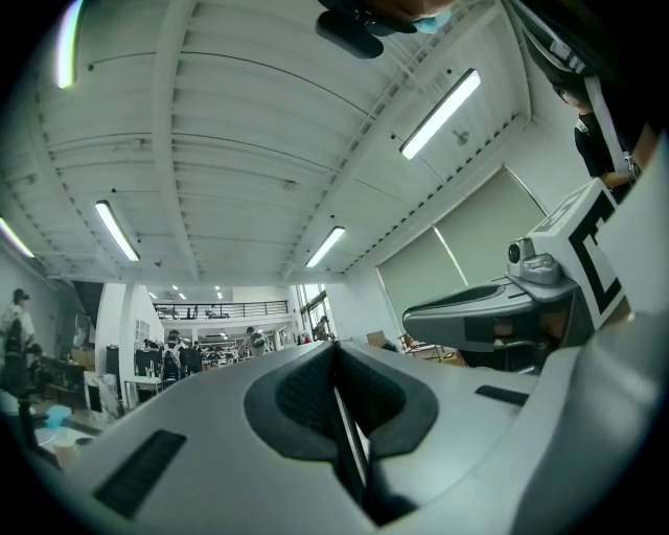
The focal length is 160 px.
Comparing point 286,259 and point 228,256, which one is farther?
point 286,259

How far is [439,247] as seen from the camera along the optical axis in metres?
2.910

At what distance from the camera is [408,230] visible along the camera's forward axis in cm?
326.0

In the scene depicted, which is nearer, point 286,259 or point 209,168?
point 209,168

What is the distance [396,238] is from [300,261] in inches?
89.87

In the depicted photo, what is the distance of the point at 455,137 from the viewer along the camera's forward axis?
1.626 m

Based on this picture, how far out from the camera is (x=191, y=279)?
9.085ft

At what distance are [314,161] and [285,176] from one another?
0.383 metres

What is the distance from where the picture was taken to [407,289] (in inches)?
135.50

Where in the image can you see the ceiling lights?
[443,113]

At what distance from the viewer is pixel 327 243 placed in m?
2.607

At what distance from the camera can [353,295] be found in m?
4.560

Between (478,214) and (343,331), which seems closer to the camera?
(478,214)

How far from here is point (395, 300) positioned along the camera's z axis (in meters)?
3.656

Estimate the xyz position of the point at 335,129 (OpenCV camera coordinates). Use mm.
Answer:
(10, -1434, 1375)

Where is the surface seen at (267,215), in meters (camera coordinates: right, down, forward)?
(-0.999, -0.724, 2.203)

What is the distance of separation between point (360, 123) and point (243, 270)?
347.9cm

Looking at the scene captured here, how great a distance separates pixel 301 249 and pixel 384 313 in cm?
255.8
